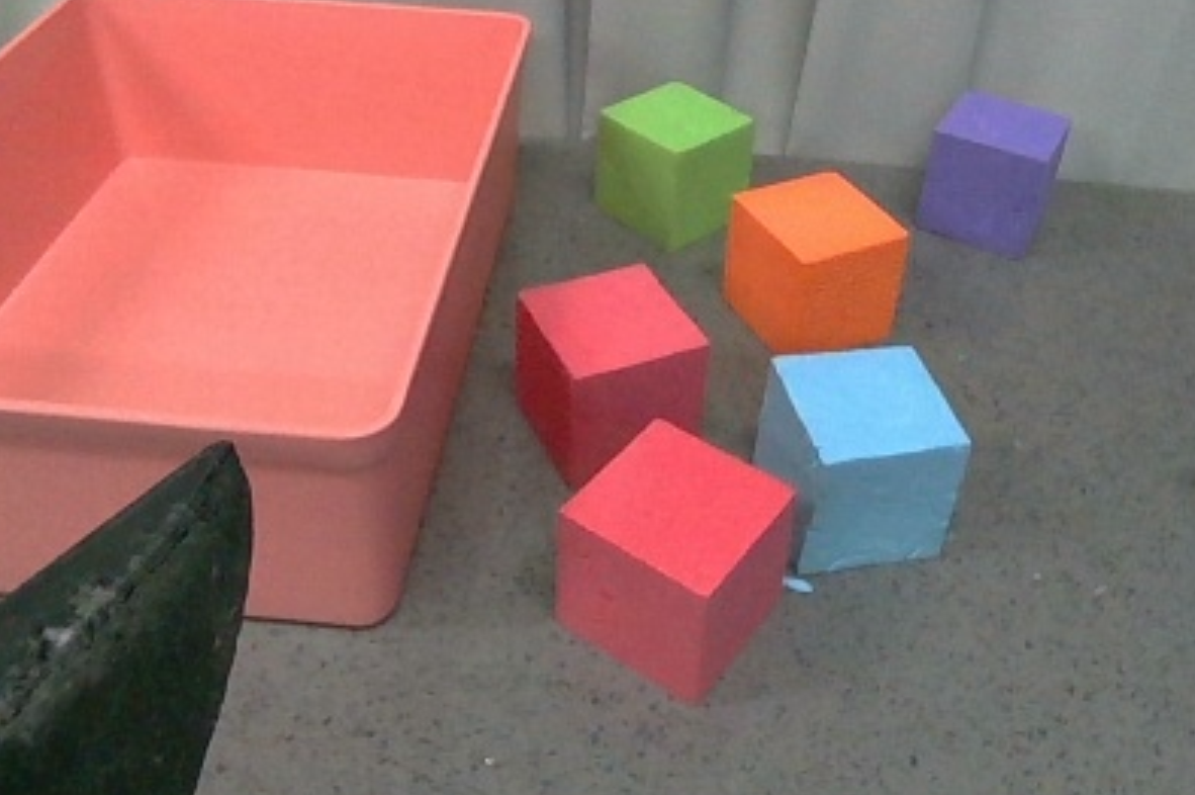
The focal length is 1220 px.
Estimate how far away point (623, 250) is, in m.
0.65
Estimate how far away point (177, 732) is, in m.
0.09
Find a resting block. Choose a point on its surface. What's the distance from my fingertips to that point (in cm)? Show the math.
Where the fingertips would meet: pixel (740, 524), depth ≈ 10.2 cm
Resting block: pixel (862, 435), depth ≈ 43.9 cm
Forward = object depth - fingertip depth = 43.9 - 10.2 = 33.7 cm
Right of the fingertips ≈ 7.4 cm
Down from the fingertips ≈ 3.9 cm
Total distance = √(forward² + right² + down²) = √(33.7² + 7.4² + 3.9²) = 34.7 cm
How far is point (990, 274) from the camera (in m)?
0.64
